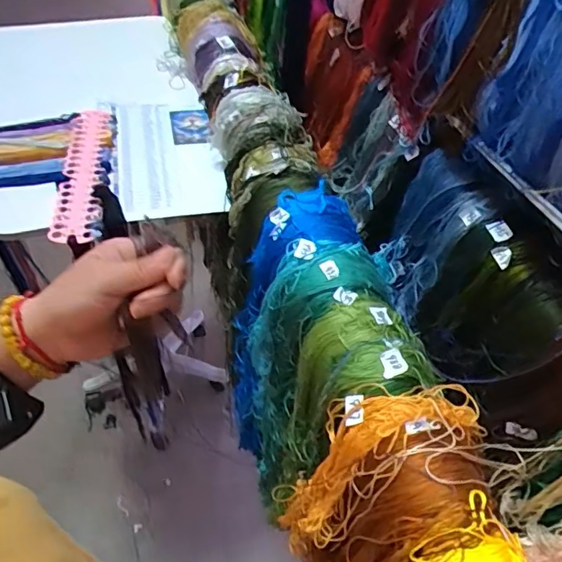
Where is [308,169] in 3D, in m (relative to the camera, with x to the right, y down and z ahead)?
(0.034, -0.136, 0.629)

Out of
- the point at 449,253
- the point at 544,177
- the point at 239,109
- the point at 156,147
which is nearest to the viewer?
the point at 544,177

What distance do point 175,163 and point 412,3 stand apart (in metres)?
0.398

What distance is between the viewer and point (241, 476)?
53.87 inches

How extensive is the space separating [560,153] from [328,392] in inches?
10.68

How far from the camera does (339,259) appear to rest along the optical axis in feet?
1.706

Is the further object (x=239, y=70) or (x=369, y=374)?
(x=239, y=70)

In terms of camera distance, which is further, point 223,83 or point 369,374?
point 223,83

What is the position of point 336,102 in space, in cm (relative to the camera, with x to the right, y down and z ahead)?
(8.2, -26.2, 75.8)

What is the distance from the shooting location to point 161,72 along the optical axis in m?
0.923

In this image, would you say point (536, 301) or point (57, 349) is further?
point (536, 301)

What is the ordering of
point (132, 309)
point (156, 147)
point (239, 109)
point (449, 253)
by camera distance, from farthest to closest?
point (156, 147) > point (239, 109) > point (449, 253) > point (132, 309)

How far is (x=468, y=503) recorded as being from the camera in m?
0.370

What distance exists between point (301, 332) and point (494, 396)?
0.213 m

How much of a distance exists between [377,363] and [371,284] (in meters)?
0.097

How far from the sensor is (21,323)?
351 millimetres

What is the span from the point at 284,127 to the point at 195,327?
1071 millimetres

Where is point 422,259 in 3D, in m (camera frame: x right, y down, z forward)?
(0.170, -0.025, 0.623)

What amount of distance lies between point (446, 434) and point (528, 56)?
308 millimetres

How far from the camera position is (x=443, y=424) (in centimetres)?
40.0

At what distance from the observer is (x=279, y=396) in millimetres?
637

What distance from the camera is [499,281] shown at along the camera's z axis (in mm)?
504

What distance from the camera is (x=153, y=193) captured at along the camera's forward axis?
2.448 feet
